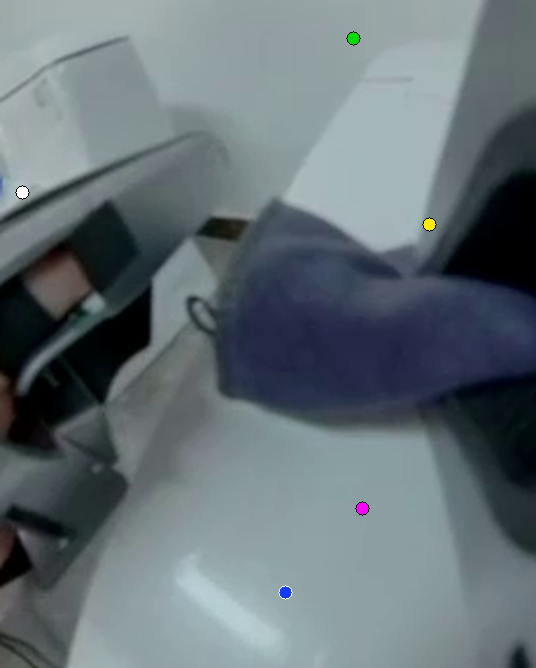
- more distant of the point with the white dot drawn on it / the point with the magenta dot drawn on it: point with the white dot drawn on it
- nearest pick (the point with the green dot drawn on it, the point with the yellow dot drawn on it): point with the yellow dot drawn on it
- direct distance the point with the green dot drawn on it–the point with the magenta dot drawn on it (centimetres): 66.2
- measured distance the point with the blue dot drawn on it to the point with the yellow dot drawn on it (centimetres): 10.0
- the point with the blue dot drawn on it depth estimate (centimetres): 8.2
